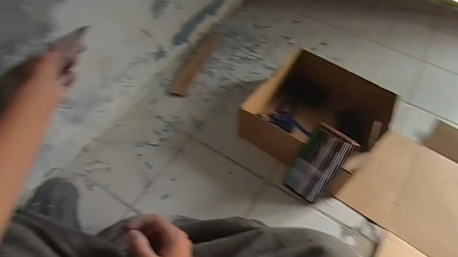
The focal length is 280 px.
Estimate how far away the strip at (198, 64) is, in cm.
80.3
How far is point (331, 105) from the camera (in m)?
0.598
